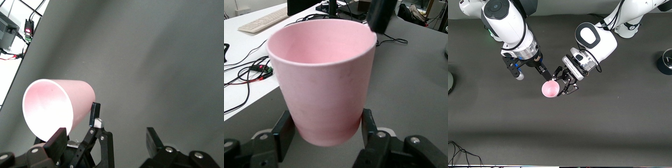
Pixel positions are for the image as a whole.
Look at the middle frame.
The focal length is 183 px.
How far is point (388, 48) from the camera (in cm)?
92.6
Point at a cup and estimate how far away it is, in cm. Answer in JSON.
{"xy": [324, 75], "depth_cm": 9.1}
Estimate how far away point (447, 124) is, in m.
0.571
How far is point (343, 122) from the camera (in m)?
0.120
